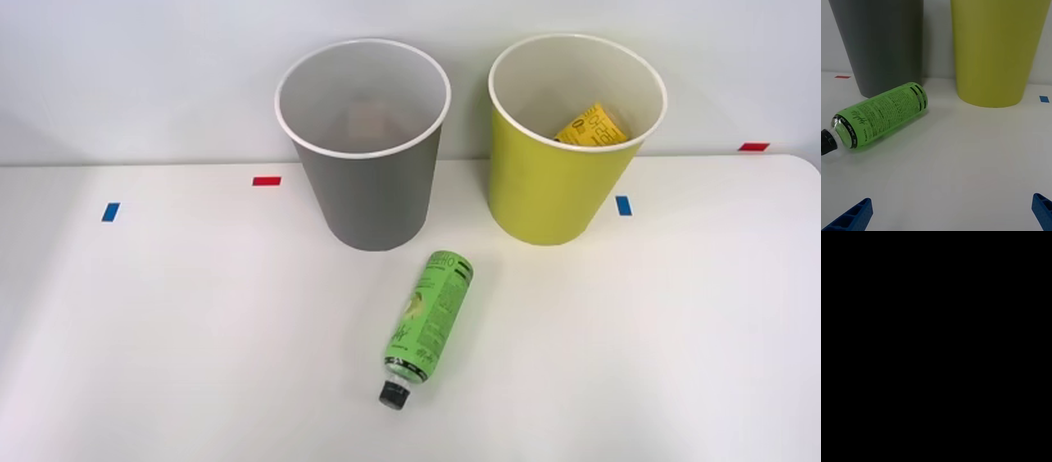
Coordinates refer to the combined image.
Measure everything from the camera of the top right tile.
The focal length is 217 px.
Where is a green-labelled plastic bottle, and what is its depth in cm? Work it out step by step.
Position in the image: (879, 114)
Edges: (864, 101), (879, 138)
Apparent size = √((879 − 864)² + (138 − 101)²) = 40 px
Physical size ≈ 6.2 cm
Depth = focal length × physical size / apparent size = 217 × 6.2 / 40 = 33.6 cm
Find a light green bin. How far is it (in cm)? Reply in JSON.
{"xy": [997, 40], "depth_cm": 38.6}
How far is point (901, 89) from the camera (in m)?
0.385
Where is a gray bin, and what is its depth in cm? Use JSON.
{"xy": [879, 32], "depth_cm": 41.0}
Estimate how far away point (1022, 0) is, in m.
0.347
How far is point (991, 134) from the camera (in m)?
0.382
